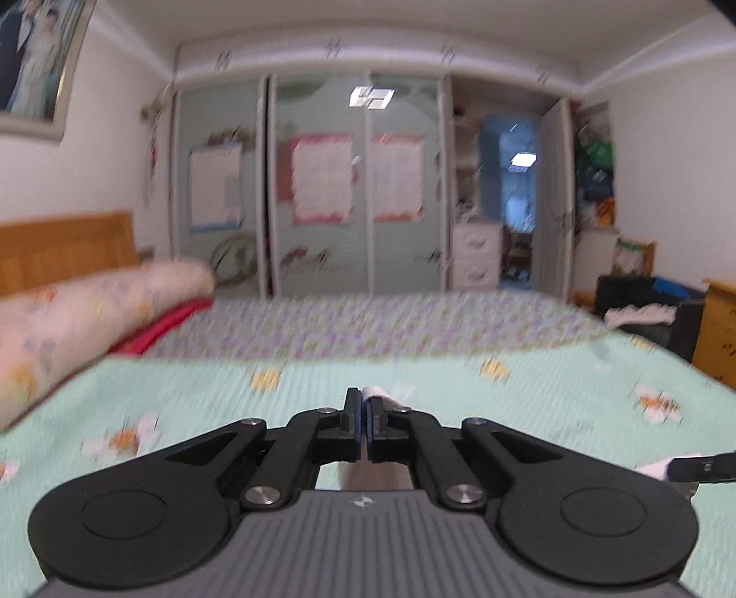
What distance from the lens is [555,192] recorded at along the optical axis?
2.47 metres

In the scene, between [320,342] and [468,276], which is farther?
[468,276]

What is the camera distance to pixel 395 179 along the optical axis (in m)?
2.33

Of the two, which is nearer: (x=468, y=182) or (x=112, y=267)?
(x=112, y=267)

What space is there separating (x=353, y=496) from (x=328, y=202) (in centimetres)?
242.4

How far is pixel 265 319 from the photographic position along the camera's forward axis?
1327mm

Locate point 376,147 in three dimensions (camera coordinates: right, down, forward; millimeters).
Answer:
(101, -1172, 2253)

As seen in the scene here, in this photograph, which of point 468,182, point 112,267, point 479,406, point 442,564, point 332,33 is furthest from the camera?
point 468,182

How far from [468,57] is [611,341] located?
2.35m

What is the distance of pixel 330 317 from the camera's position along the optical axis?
4.324 ft

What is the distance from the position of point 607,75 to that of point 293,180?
2.71m

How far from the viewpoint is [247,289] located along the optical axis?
8.054 feet

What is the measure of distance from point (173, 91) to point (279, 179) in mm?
1227

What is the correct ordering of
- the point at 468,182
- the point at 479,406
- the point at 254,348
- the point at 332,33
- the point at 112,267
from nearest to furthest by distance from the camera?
the point at 479,406 → the point at 254,348 → the point at 112,267 → the point at 332,33 → the point at 468,182

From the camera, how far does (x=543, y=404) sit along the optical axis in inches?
25.53

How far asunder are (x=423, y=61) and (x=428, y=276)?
1687 mm

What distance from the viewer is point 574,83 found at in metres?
2.07

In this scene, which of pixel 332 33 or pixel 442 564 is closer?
pixel 442 564

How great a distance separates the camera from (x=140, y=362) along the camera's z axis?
858 mm

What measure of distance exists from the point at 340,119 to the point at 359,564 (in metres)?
2.56

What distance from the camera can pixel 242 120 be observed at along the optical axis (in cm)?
211.4

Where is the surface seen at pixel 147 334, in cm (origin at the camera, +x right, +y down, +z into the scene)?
(-77.8, 8.1, 106.5)

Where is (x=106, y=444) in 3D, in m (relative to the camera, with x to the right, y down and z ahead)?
(-0.493, 0.255, 0.487)
